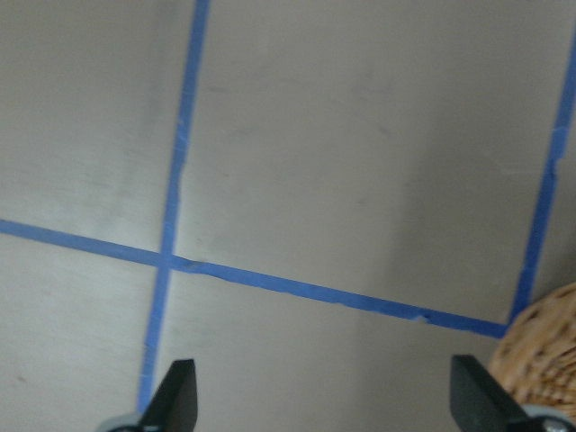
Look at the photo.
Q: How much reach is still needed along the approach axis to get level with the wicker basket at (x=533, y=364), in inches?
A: 1.7 inches ahead.
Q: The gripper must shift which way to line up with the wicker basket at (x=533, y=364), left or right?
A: I'd say right.
